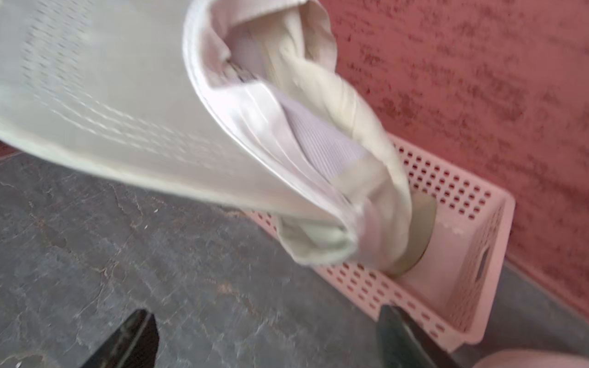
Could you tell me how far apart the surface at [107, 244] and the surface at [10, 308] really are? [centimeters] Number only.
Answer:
11.2
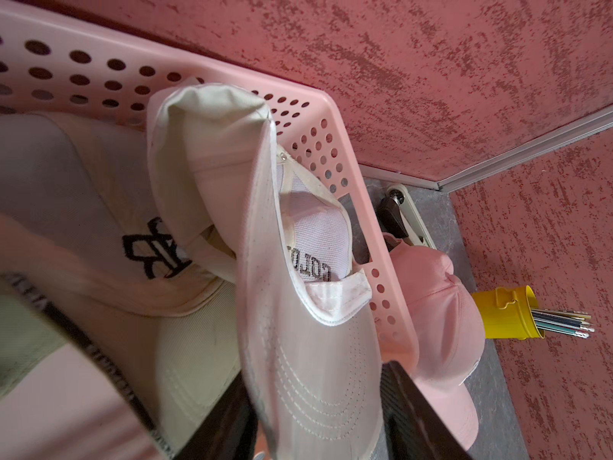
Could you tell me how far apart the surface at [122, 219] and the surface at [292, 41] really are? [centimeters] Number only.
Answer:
17.0
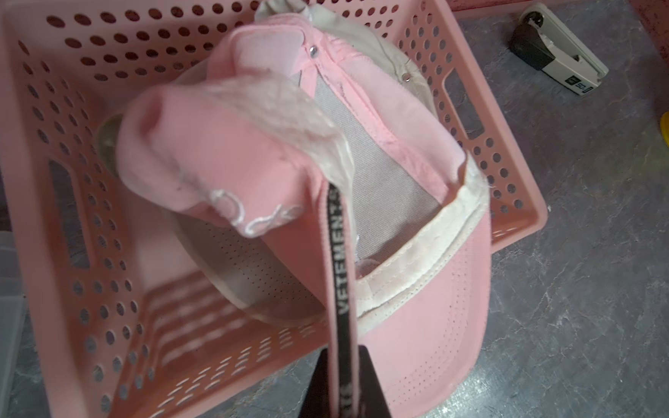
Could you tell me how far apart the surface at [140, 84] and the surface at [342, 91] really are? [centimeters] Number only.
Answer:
19.4
